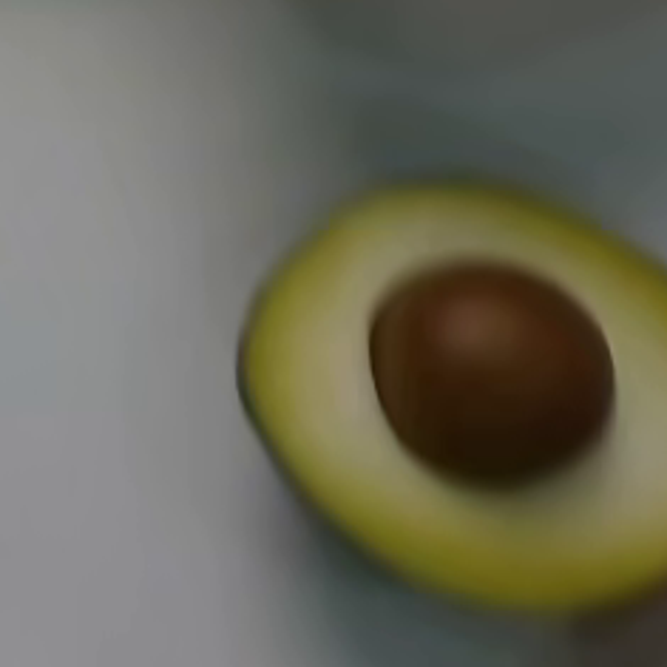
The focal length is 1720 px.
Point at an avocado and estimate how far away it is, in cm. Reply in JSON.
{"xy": [492, 390], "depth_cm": 25.5}
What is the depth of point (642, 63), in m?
0.301
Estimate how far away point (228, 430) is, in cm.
30.0
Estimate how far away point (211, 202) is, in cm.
30.0
